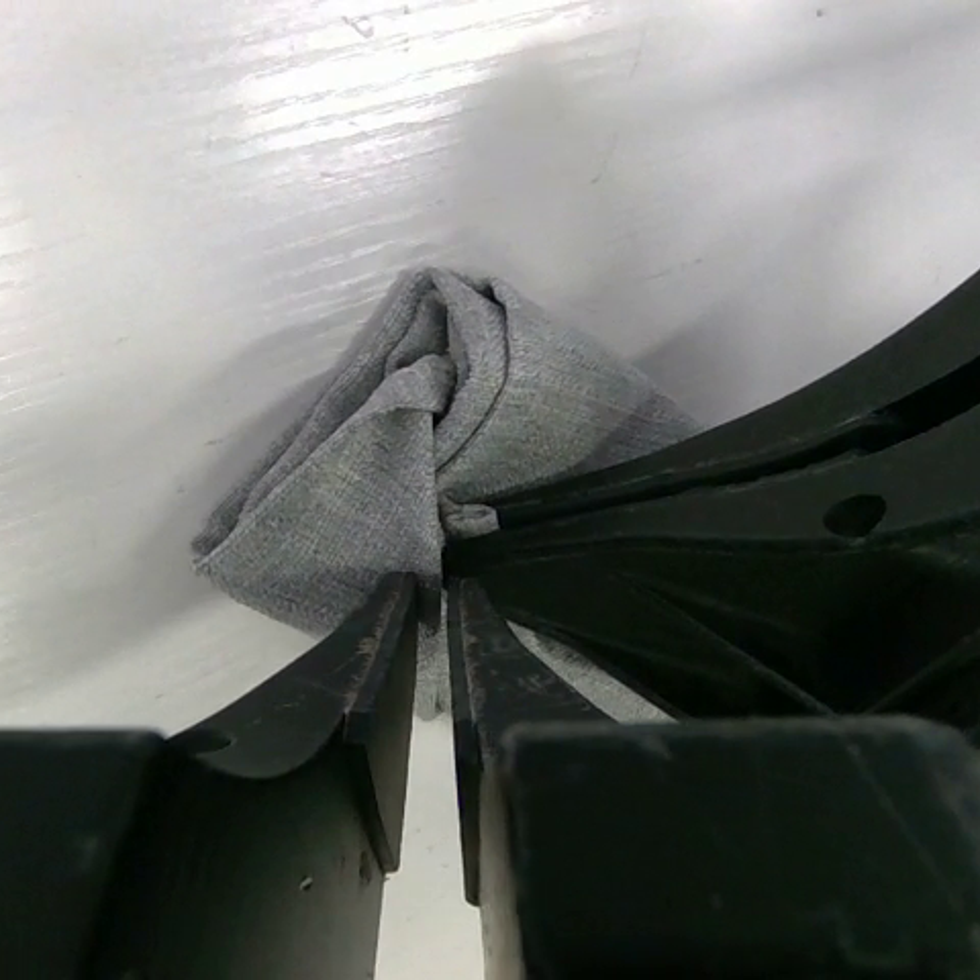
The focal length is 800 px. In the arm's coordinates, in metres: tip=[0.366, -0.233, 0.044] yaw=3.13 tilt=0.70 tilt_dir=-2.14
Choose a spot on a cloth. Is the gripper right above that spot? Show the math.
Cloth: pixel (464, 399)
Where the gripper would land: (379, 535)
Error right in the image ≈ 0.008 m
Error up in the image ≈ 0.034 m
Image right, in the arm's axes = (cos(yaw), sin(yaw)) = (cos(3.13), sin(3.13)) = (-1.000, 0.012)
Image up, in the arm's axes = (-sin(yaw), cos(yaw)) = (-0.012, -1.000)
Move = error right × image right + error up × image up = 0.008 × (-1.000, 0.012) + 0.034 × (-0.012, -1.000) = (-0.008, -0.034) m
New position = tip + move = (0.366, -0.233) + (-0.008, -0.034) = (0.358, -0.267) m
Length of the move = √((-0.008)² + (-0.034)²) = 0.035 m
Lined up (within 0.02 m)? 0.035 ≥ 0.02, so no
